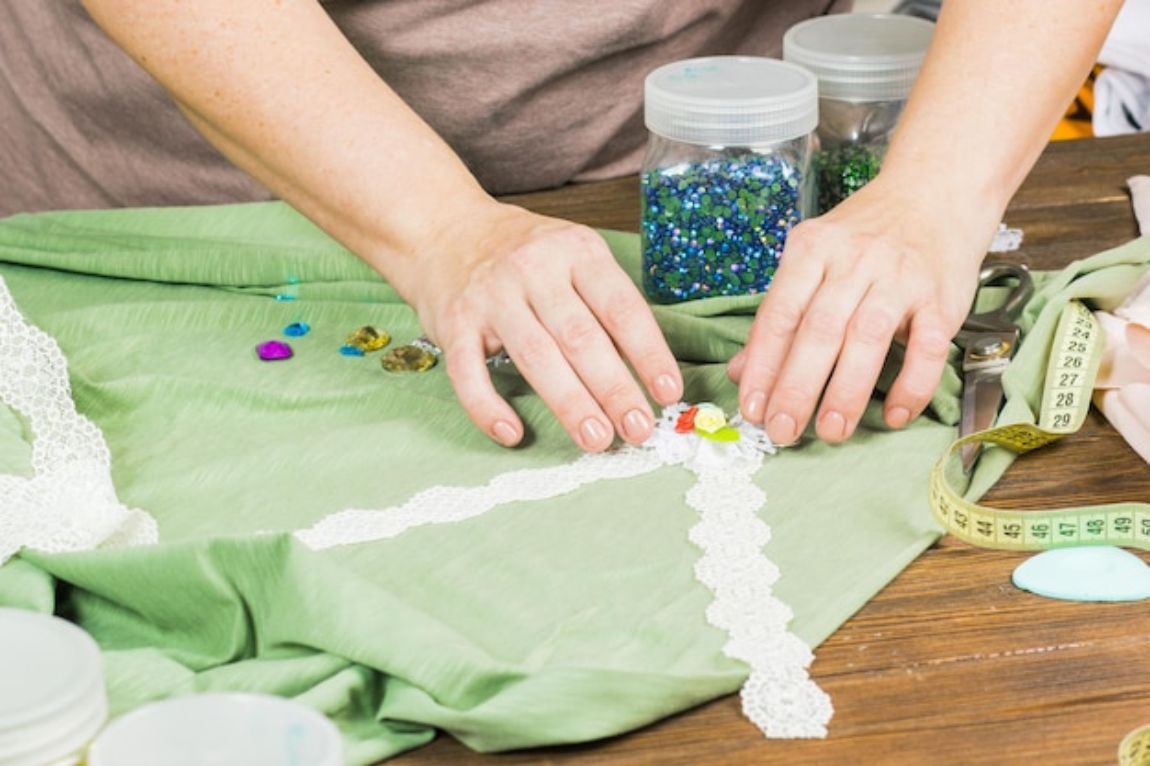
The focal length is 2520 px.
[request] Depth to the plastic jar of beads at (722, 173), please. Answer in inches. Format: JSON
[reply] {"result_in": 49.7}
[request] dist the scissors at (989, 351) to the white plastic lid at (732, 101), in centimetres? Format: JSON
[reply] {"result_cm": 17.7}
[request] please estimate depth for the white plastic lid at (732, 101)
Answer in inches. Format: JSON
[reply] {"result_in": 49.2}
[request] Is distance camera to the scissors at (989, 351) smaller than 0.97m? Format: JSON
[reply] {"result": false}
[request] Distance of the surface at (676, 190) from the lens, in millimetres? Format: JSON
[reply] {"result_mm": 1267}
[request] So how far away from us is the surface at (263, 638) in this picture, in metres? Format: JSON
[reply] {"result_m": 1.037}
